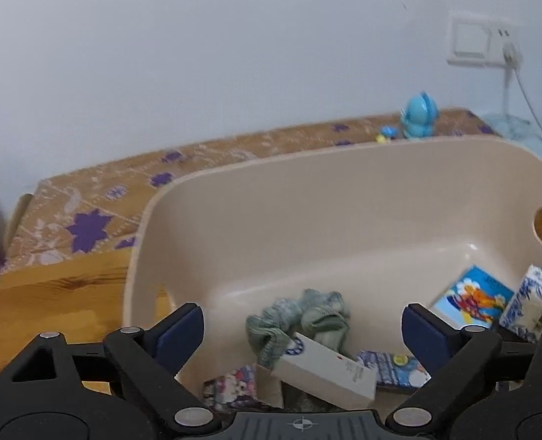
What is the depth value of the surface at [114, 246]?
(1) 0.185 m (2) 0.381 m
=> 2
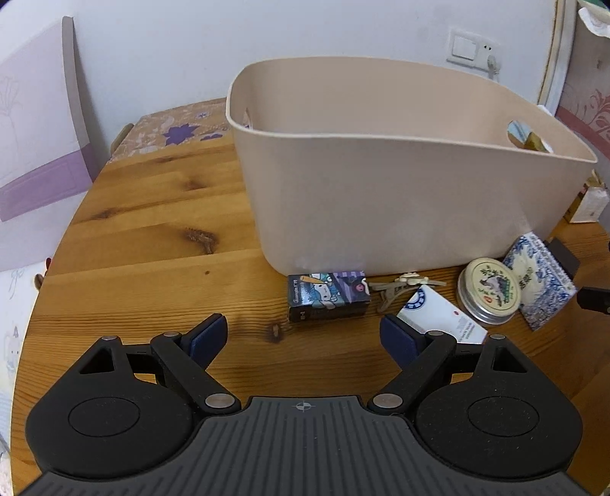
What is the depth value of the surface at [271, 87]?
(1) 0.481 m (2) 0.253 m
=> 2
